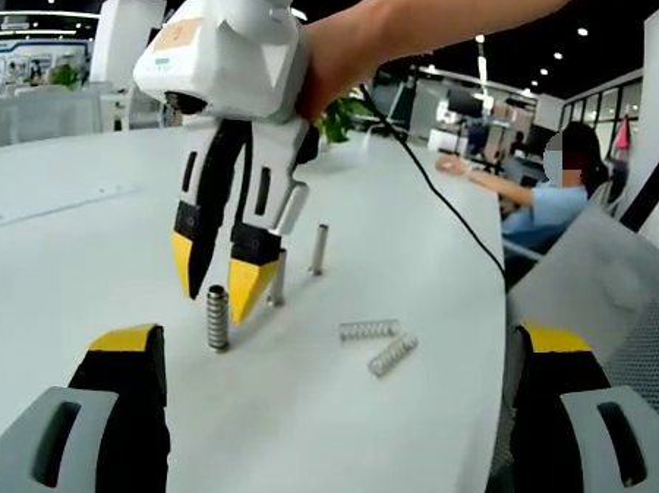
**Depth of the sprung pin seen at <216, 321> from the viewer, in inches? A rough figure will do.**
8 in.

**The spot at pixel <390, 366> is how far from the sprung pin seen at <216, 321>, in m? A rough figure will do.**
Looks like 0.14 m.

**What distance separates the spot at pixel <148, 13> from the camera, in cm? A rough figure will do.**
About 377 cm from the camera.

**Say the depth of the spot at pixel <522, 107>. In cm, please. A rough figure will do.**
Roughly 503 cm.

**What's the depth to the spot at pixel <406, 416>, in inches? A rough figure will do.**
About 8 in.

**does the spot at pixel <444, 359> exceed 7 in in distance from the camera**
yes

